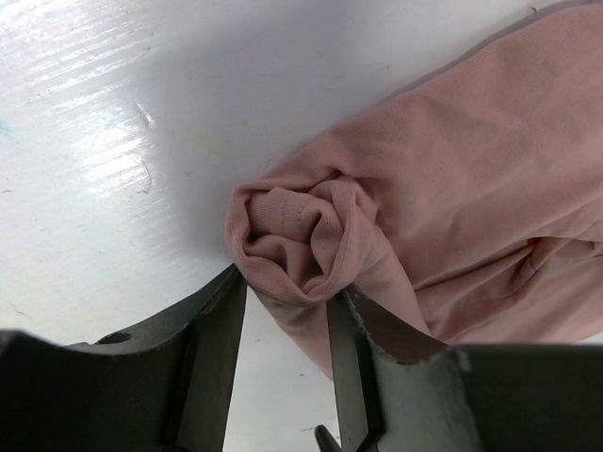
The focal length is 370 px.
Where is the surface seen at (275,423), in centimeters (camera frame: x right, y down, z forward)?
(-1.8, 13.9, 26.2)

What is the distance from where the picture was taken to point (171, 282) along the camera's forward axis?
15.3 cm

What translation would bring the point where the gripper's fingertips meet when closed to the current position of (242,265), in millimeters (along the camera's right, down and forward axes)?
(-14, -5, -23)

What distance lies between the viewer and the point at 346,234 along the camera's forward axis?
122 mm

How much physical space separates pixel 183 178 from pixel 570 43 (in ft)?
0.428

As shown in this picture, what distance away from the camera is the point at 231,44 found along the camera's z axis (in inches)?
3.95

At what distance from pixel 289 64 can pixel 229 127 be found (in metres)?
0.026

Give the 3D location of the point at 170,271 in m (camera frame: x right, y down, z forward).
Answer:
(-0.053, 0.017, 0.149)

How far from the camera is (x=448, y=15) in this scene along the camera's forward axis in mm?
108

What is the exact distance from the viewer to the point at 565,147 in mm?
134

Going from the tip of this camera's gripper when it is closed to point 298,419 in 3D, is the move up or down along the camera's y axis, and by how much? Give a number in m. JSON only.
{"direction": "down", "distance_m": 0.122}

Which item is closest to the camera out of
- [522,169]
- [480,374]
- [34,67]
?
[480,374]

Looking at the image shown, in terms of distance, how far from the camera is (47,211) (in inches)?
4.73

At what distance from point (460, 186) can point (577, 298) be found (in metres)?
0.139

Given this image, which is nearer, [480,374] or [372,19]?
[480,374]

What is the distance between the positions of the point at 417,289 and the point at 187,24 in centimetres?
14.6

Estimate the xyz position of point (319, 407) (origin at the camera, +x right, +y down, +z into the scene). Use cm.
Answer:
(1.4, 12.7, 26.1)

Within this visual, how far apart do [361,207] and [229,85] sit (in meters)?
0.059

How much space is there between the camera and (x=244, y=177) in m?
0.128

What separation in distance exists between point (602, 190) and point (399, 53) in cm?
10.6

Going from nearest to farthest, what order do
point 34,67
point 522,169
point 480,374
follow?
point 480,374 < point 34,67 < point 522,169

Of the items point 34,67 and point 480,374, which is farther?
point 34,67

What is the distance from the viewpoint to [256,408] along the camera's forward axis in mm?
241

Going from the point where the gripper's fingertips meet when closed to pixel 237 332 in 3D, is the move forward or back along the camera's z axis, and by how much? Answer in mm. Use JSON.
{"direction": "back", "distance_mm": 18}

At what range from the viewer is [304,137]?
4.86 inches

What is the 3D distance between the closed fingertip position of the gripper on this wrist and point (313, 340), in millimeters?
31

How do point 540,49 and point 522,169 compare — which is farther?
point 522,169
